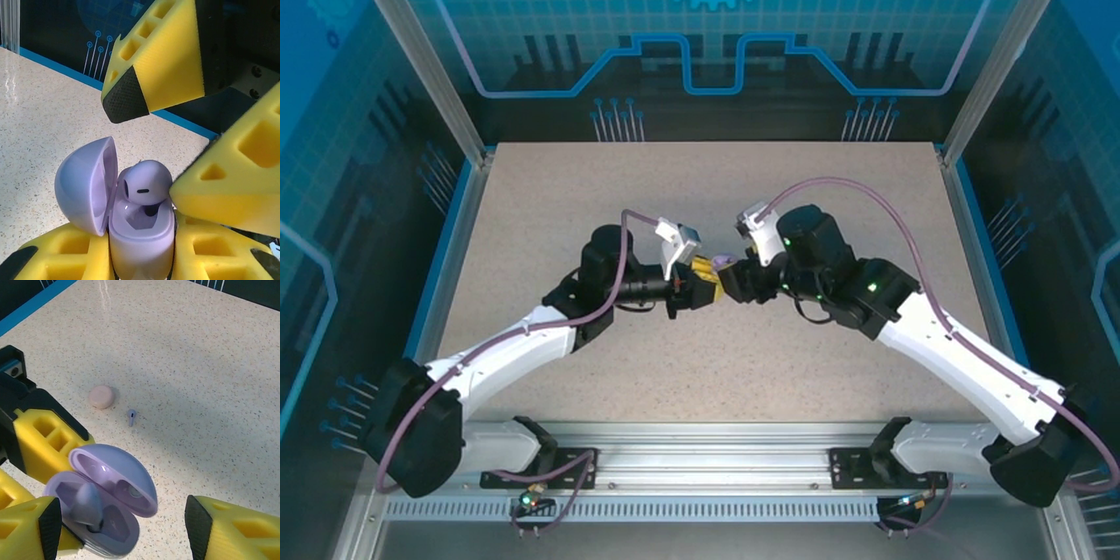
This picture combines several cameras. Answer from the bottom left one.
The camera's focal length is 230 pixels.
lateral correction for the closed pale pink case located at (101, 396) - Left.
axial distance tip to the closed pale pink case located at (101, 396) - 0.340 metres.
